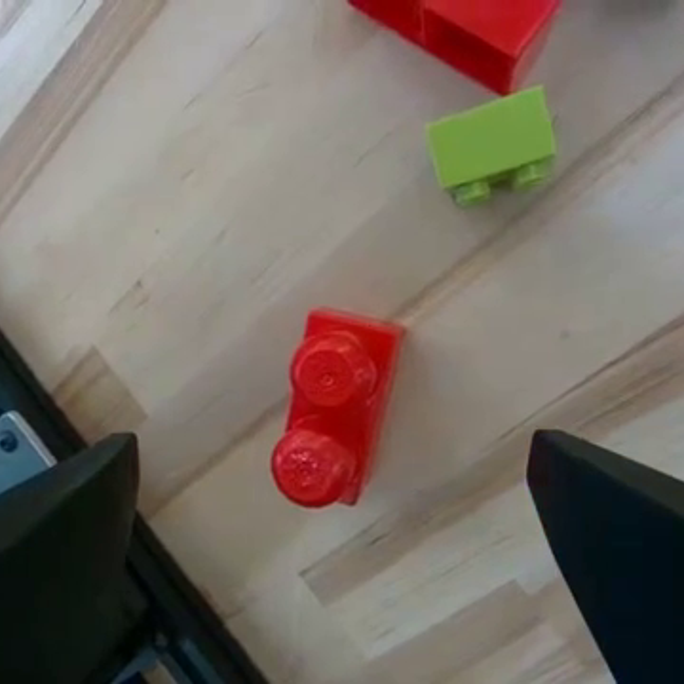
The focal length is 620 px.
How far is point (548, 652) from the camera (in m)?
0.22
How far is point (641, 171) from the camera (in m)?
0.18
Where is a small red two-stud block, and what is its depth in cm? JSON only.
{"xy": [333, 411], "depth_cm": 20.0}
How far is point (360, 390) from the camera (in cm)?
18.8
